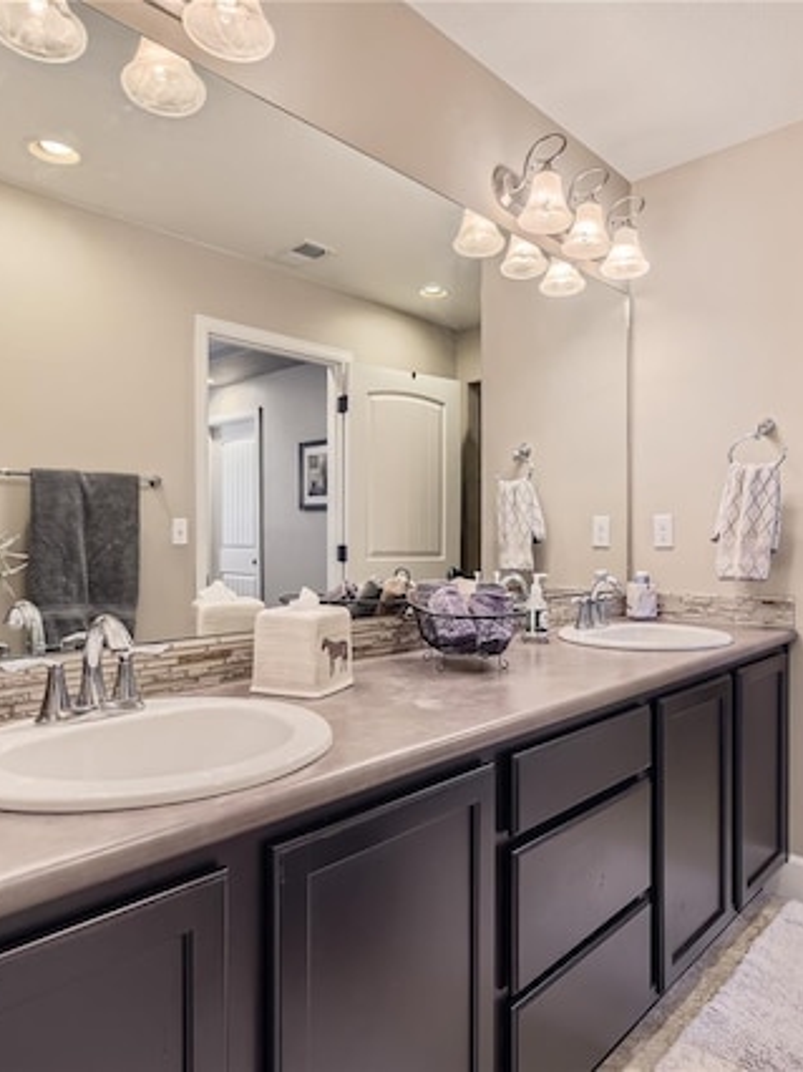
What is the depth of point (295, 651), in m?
1.359
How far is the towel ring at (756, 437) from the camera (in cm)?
233.8
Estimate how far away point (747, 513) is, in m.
2.236
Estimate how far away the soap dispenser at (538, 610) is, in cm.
206.1
